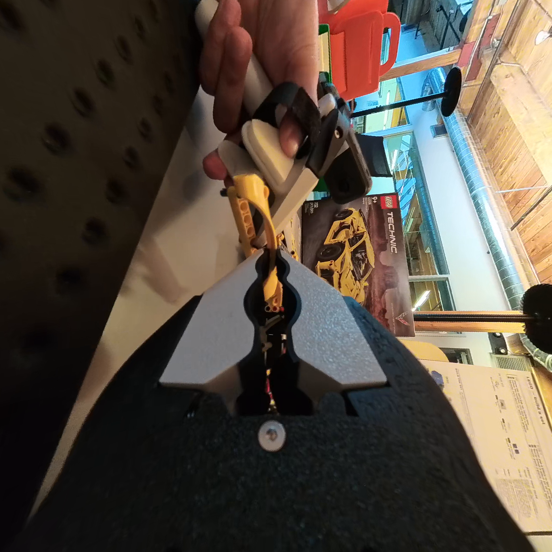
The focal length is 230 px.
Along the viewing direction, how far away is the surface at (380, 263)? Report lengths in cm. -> 59.1 cm
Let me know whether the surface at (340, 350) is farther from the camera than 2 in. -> yes
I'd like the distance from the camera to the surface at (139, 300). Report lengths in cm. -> 13.4 cm
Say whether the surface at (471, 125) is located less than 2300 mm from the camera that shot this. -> no
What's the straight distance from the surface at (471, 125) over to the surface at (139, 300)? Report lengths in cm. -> 707.5 cm
